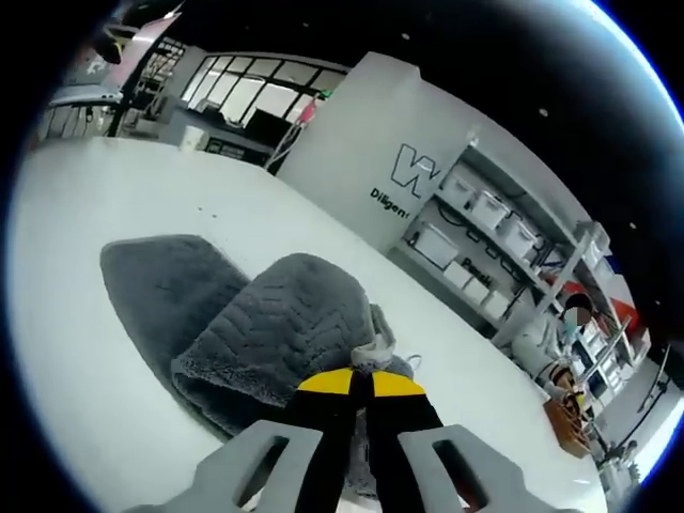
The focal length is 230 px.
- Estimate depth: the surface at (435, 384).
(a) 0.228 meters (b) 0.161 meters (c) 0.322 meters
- (c) 0.322 meters
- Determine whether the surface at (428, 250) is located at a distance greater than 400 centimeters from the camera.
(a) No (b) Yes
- (a) No
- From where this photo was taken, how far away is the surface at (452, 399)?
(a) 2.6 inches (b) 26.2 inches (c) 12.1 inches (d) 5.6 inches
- (c) 12.1 inches
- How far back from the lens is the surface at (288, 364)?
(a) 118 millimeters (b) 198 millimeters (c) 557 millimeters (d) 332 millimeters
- (a) 118 millimeters
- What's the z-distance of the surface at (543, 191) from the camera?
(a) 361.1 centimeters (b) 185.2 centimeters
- (b) 185.2 centimeters
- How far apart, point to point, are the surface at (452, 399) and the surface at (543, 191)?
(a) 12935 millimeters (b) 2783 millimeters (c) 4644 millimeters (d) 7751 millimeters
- (b) 2783 millimeters
